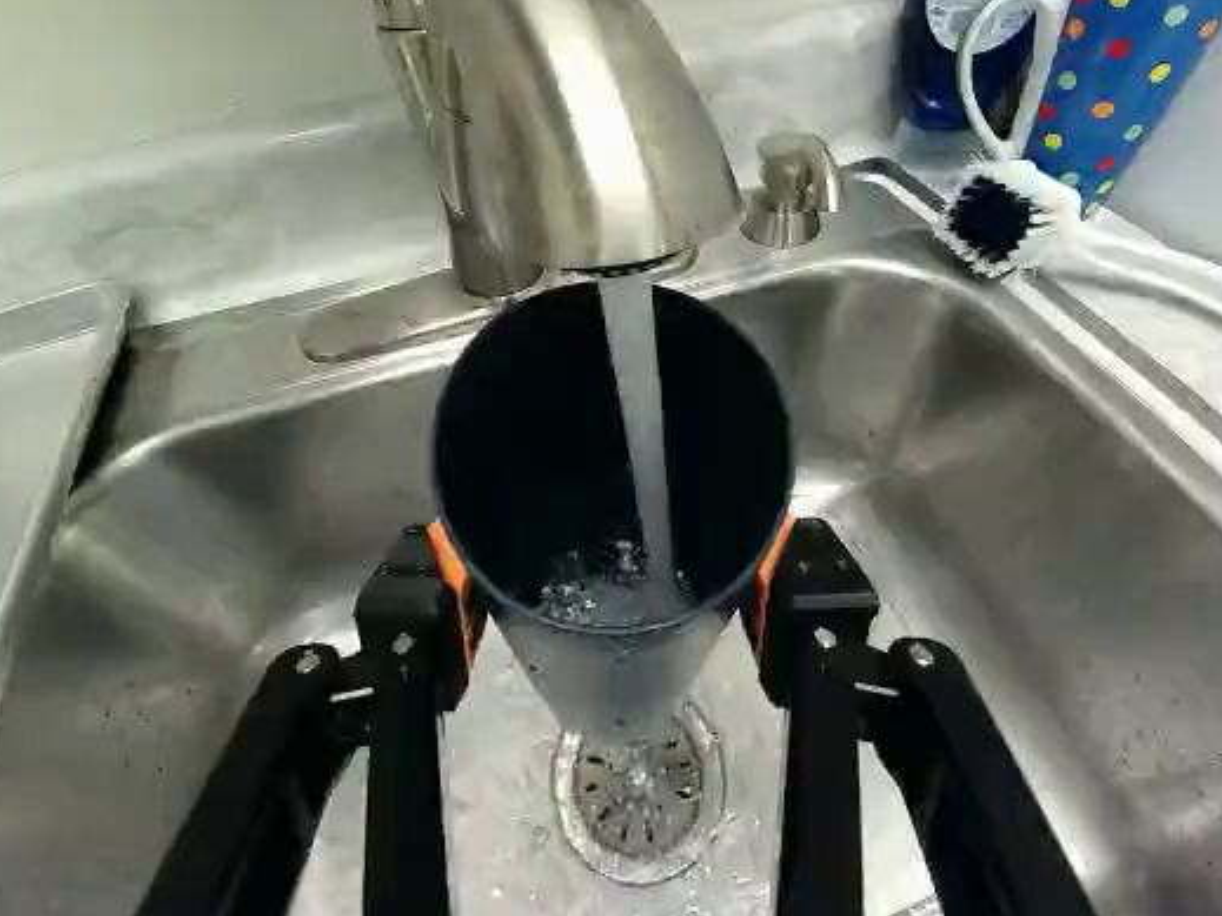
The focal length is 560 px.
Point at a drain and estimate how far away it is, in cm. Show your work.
Pixel: (641, 801)
Edge pixels: (561, 819), (722, 782)
Span in the image = √((722 - 561)² + (819 - 782)²) = 165 px
True span ≈ 10.7 cm
Depth = focal length · true span / span in the image = 560 · 10.7 / 165 = 36.3 cm
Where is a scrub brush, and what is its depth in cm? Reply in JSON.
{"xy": [1013, 220], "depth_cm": 31.2}
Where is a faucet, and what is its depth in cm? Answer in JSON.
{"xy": [556, 111], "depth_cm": 10.8}
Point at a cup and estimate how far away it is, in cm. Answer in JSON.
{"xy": [1133, 12], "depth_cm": 27.1}
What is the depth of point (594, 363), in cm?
14.7
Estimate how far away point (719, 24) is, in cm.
38.9
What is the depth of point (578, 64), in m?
0.107
